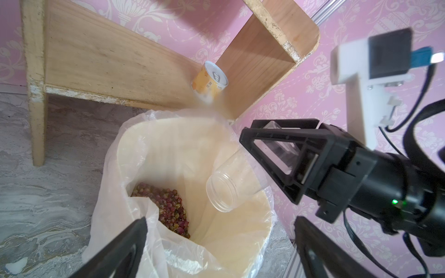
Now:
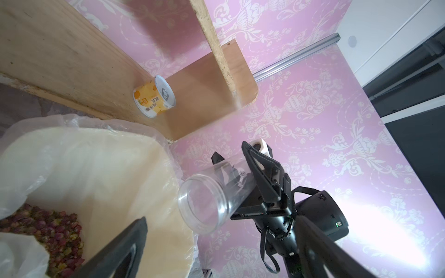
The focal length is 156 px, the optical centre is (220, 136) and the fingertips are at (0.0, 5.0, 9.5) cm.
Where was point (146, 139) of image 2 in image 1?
[208, 121]
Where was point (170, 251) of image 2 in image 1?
[250, 215]
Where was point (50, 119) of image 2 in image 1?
[138, 117]
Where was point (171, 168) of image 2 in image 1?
[235, 143]
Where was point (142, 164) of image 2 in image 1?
[211, 144]
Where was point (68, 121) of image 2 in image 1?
[148, 116]
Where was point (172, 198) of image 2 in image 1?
[242, 170]
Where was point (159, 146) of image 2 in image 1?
[220, 125]
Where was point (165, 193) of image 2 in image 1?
[235, 166]
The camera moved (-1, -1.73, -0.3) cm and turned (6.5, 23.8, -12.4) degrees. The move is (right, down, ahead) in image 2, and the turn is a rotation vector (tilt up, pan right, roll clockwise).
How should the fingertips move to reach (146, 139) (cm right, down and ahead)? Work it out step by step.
Same point in image 1: (208, 121)
Lens distortion: small, but non-square pixels can throw off triangulation
Estimated depth ≈ 25.2 cm
Right of the camera = (x - centre x) * depth / focal length = (146 - 220) * 25.2 / 156 = -12.0 cm
Down from the camera = (y - centre y) * depth / focal length = (139 - 136) * 25.2 / 156 = 0.5 cm
Offset = (right, down, depth) - fingertips = (-12.0, 0.5, 25.2) - (0.0, 5.0, 9.5) = (-12.0, -4.5, 15.7) cm
Would closing now pinch that exact spot? no
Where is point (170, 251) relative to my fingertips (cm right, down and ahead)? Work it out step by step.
Same point in image 1: (250, 215)
Lens distortion: small, but non-square pixels can throw off triangulation
Estimated depth ≈ 25.2 cm
Right of the camera ≈ -8.1 cm
Down from the camera ≈ 17.3 cm
Offset = (right, down, depth) - fingertips = (-8.1, 17.3, 25.2) - (0.0, 5.0, 9.5) = (-8.1, 12.3, 15.7) cm
Would closing now pinch that exact spot? no
